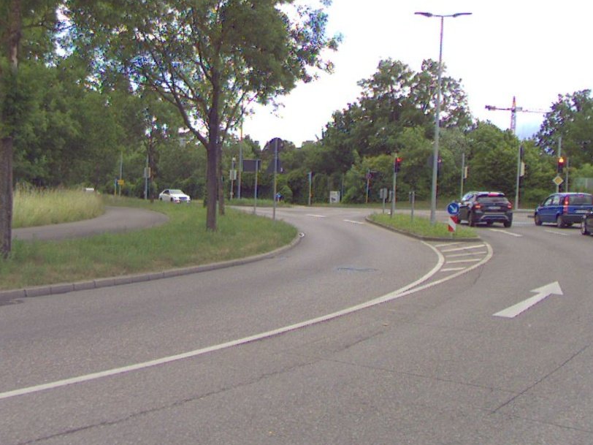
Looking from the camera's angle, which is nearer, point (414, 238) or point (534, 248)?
point (534, 248)

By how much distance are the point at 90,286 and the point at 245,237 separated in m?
9.27

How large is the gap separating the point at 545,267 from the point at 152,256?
7.95 metres

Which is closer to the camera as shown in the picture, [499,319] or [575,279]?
[499,319]

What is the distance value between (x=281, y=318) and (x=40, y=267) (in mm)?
4481

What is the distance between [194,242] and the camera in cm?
1638

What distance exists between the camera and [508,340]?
8.20 meters

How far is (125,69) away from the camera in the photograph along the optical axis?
20.7 m

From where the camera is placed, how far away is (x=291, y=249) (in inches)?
775

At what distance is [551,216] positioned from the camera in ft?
116

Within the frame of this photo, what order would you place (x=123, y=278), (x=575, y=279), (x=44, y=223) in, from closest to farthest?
(x=123, y=278), (x=575, y=279), (x=44, y=223)

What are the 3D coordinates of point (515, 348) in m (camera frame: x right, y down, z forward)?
(2.12, 1.21, 7.87)

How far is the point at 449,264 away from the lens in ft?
53.4

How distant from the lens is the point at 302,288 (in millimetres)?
11781

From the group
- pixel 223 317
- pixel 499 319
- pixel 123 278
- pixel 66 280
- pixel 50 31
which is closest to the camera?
pixel 223 317

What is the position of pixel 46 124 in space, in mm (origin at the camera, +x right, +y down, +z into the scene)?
(-14932, -5650, 41125)

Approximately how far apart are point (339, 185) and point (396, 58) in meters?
13.4

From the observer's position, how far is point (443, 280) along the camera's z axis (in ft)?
43.9

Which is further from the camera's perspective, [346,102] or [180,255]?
[346,102]

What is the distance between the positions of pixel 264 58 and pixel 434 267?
24.5 ft

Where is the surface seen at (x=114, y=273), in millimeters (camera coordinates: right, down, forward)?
(-3079, 847, 11890)

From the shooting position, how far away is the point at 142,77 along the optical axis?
70.4ft

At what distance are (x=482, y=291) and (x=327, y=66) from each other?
471 inches
